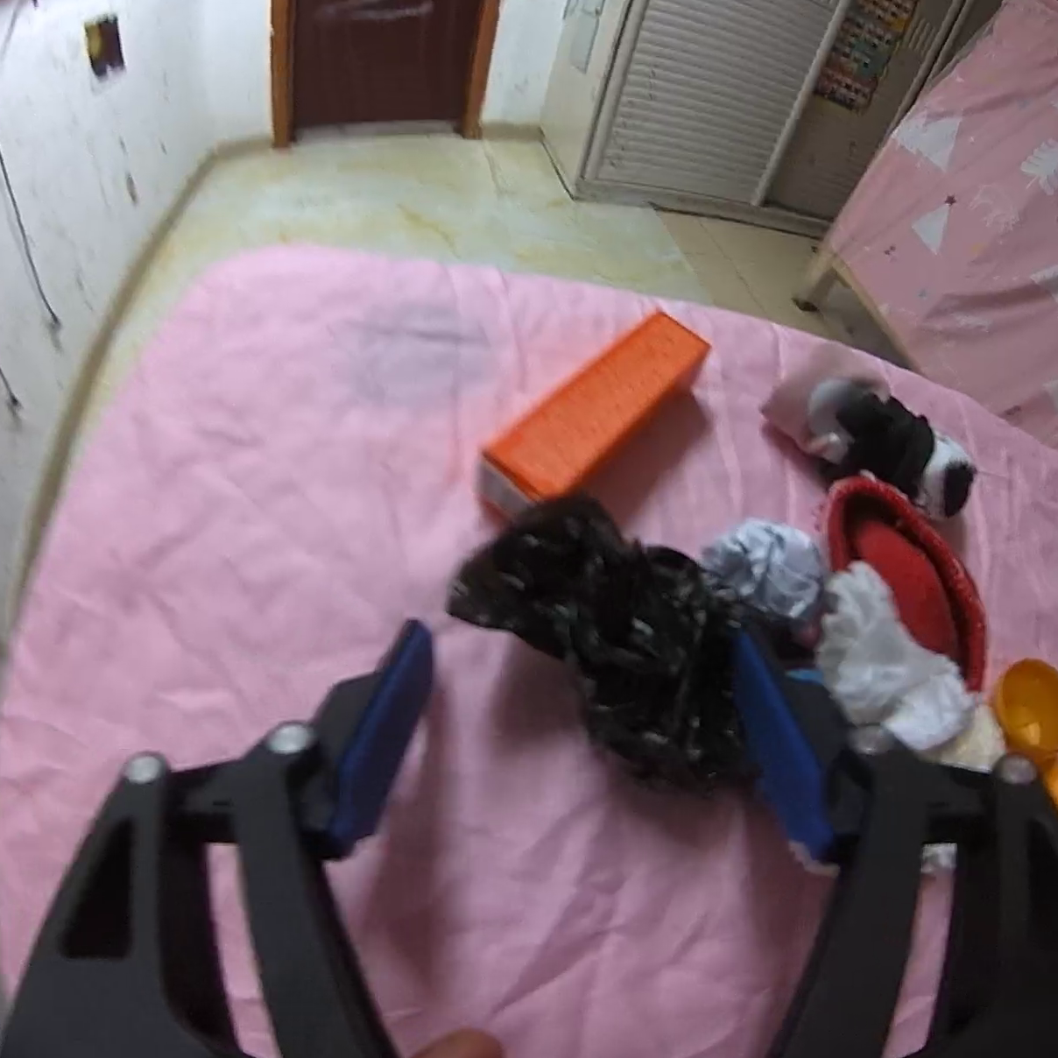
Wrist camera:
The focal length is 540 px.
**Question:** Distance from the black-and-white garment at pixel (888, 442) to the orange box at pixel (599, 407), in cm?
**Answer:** My estimate is 10.6 centimeters.

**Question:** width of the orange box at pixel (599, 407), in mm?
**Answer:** Somewhere near 26 millimeters.

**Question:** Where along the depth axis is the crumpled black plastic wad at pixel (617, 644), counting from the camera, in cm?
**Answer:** 10.2 centimeters or so.

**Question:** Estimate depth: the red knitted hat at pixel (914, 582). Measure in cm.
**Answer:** About 10.1 centimeters from the camera.

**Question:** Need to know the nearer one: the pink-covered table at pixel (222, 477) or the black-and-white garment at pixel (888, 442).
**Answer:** Closer: the pink-covered table

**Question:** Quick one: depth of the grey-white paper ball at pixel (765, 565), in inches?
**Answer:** Depth: 5.3 inches.

